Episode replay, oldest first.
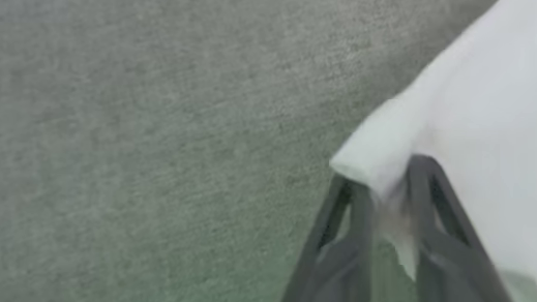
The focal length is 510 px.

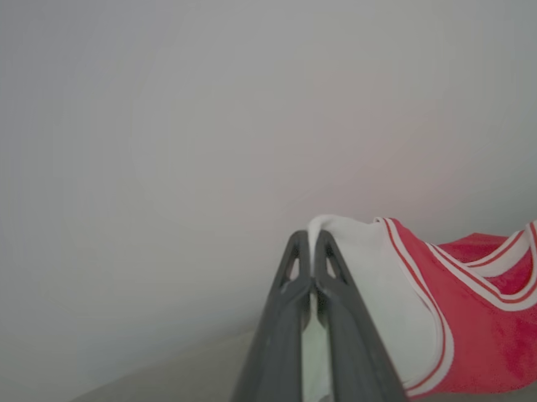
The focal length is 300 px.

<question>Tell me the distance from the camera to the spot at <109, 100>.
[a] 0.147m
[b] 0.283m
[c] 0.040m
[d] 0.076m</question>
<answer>b</answer>
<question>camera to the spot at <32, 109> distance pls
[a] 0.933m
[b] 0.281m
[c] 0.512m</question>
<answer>b</answer>
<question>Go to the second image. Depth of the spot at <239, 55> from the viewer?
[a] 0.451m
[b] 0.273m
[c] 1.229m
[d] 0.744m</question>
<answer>b</answer>
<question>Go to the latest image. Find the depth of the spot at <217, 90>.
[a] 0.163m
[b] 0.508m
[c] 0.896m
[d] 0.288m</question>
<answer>d</answer>
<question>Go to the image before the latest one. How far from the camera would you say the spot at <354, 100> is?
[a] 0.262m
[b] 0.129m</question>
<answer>b</answer>
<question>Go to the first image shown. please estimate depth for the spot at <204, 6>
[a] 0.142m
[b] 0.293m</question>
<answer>a</answer>
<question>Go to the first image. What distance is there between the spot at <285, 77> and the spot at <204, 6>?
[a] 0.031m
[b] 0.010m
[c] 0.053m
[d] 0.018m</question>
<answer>a</answer>
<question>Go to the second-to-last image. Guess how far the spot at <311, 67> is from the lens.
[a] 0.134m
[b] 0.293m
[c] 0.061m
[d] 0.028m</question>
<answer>a</answer>
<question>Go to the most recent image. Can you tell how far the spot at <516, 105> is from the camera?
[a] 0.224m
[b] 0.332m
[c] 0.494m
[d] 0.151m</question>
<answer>b</answer>
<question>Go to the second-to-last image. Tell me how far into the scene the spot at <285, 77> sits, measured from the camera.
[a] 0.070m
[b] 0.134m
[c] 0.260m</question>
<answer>b</answer>
